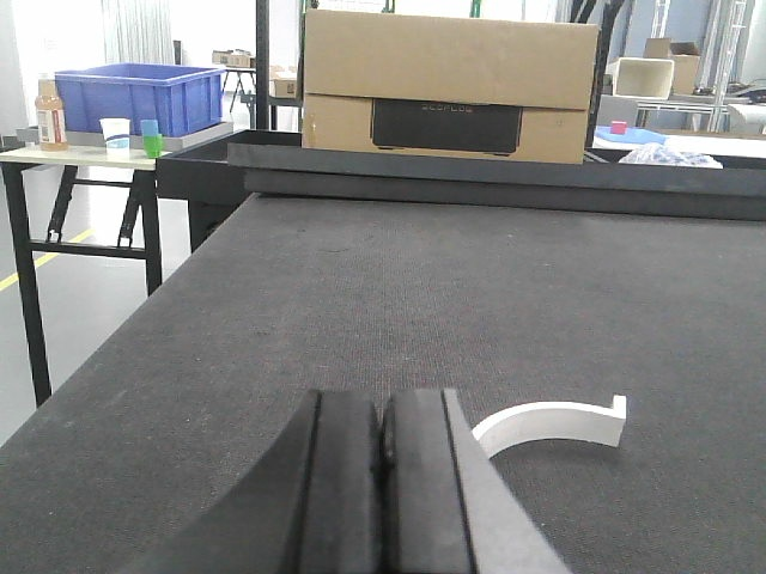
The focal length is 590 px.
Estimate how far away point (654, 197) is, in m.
0.953
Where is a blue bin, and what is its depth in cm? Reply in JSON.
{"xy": [137, 96], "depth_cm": 144.0}
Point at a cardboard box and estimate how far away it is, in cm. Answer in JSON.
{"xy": [449, 83], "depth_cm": 92.7}
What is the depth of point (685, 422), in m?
0.412
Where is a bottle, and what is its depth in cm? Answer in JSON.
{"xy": [49, 114], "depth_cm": 136.0}
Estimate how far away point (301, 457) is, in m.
0.090
